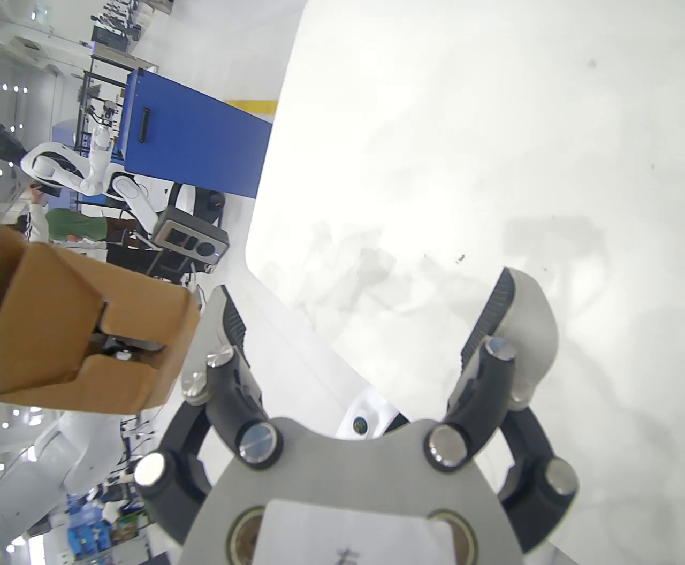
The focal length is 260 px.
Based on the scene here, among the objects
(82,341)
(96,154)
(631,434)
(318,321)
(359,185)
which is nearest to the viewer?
(82,341)

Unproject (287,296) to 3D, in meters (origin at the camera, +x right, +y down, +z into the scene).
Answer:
(-0.118, 0.051, 0.489)

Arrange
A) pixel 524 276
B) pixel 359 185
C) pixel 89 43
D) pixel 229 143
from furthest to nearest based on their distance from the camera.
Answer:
pixel 89 43, pixel 229 143, pixel 359 185, pixel 524 276

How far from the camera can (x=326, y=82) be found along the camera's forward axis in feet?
1.436

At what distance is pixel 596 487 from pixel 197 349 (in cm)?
32.4

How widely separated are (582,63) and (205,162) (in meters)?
1.381

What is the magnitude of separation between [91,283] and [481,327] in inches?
7.40

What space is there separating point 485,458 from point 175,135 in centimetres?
144.8

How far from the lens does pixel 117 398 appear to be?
0.438 ft

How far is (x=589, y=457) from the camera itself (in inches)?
8.04

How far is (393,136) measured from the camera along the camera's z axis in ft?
1.132

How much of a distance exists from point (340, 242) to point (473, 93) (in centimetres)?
24.3

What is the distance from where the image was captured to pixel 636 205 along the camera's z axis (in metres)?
0.195

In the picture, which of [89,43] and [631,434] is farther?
[89,43]

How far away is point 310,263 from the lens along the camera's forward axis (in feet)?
1.462

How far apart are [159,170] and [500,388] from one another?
1.431 metres

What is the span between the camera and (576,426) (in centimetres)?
21.2

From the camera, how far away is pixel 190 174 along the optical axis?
1.186m

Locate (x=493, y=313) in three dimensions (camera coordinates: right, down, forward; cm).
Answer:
(4.7, 1.5, 8.5)

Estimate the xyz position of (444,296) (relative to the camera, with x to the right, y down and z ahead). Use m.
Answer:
(0.106, 0.030, 0.293)

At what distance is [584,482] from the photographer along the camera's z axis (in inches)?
8.06

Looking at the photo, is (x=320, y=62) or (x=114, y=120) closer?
(x=320, y=62)

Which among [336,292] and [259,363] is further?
[259,363]
